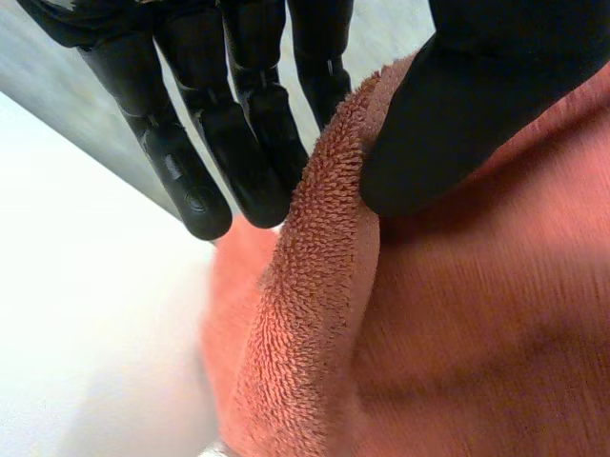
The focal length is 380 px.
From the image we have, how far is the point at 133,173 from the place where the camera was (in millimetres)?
482

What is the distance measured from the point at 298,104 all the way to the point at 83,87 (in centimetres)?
26.1

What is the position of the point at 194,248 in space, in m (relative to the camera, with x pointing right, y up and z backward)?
(-0.133, -0.020, -0.449)

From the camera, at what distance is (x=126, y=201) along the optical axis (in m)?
0.429

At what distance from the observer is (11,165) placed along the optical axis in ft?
1.077

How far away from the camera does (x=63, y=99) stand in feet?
1.440

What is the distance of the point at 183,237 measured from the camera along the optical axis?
0.450 metres

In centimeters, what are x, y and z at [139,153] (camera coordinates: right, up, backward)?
(-21.2, 10.0, -47.5)

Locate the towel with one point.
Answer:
(315, 286)

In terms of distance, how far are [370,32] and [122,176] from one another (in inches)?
14.66

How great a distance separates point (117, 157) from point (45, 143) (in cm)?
8.5

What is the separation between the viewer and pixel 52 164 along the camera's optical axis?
37.5cm

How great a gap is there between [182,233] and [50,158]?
0.157 m

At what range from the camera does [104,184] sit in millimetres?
424

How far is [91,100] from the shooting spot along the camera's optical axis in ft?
1.462
